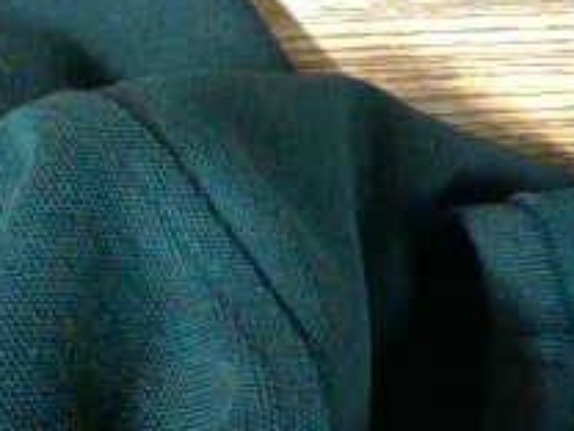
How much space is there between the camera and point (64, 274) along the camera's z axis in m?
0.149

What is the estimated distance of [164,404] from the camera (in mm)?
143

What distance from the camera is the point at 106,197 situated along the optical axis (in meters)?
0.153

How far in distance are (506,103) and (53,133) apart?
0.324 feet

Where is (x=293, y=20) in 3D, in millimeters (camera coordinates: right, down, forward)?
(2, -43, 203)

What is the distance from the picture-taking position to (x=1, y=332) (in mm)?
144

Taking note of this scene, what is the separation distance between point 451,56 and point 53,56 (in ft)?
0.287

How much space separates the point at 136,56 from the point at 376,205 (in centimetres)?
6.2

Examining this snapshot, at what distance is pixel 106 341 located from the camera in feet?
0.482

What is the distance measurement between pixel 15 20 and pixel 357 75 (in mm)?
76

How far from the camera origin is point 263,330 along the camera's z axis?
145mm

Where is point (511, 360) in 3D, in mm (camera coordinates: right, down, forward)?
(47, 30, 181)

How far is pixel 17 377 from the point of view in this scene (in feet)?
0.460

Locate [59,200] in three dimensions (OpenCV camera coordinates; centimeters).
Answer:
(-3.7, -0.2, 15.3)

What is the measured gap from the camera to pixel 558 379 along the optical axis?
0.581 feet

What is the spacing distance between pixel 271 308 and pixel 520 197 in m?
0.071

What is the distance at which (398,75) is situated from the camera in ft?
0.664
